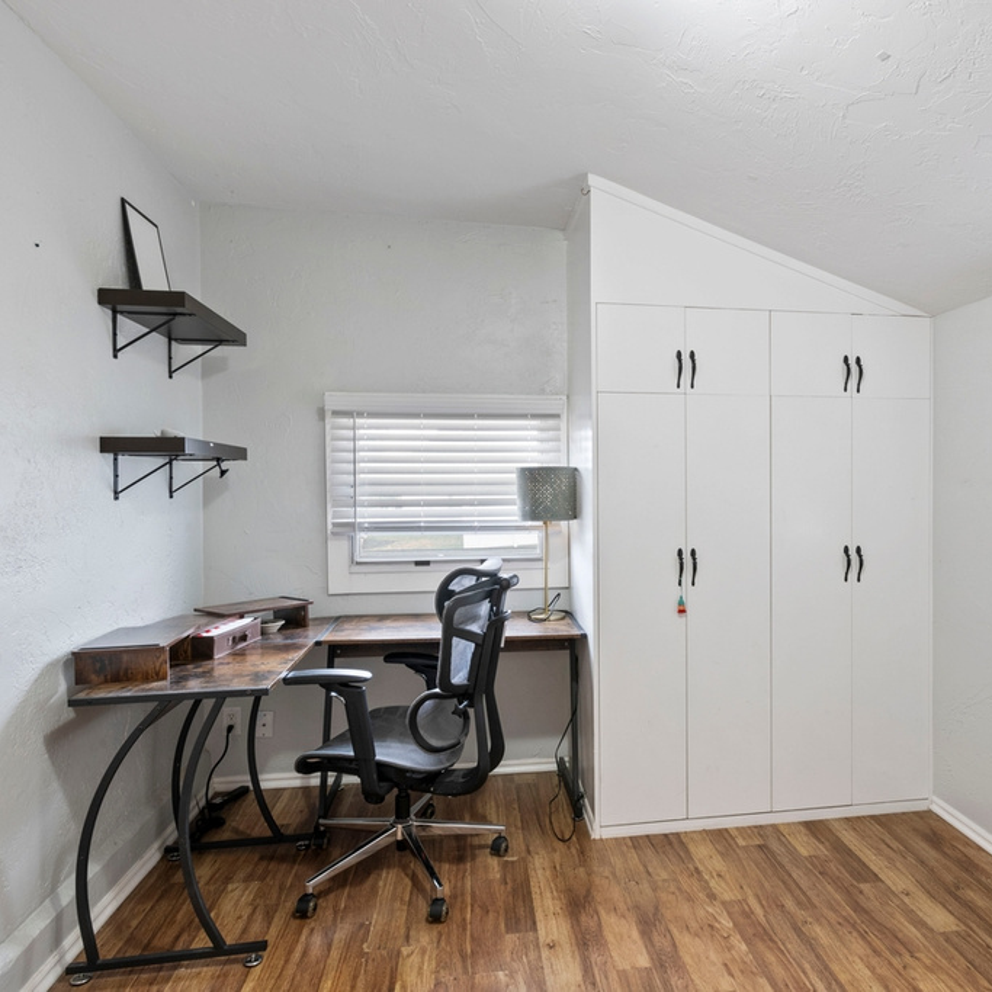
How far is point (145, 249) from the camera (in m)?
2.383
